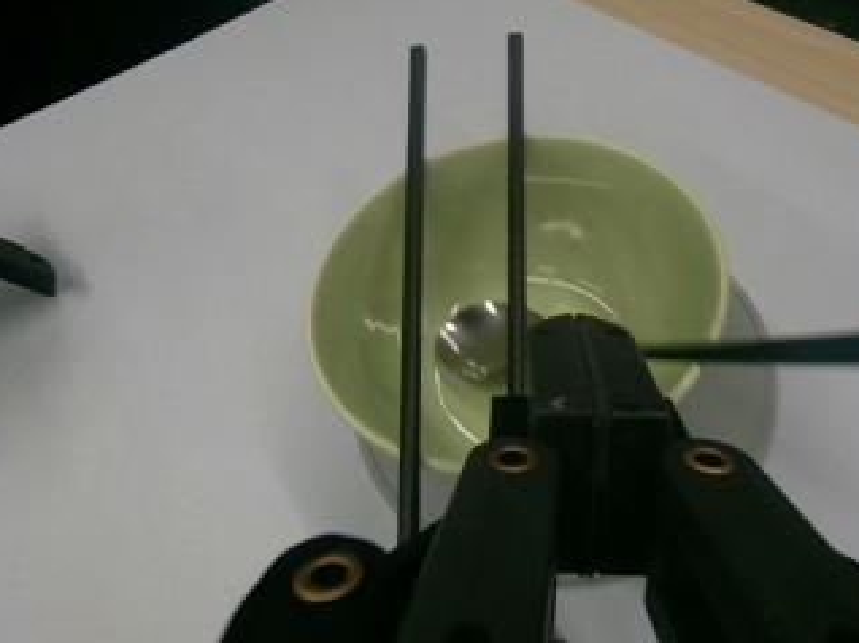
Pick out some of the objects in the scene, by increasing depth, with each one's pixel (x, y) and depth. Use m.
1. grey plate: [733, 403]; 0.210 m
2. green bowl: [611, 233]; 0.213 m

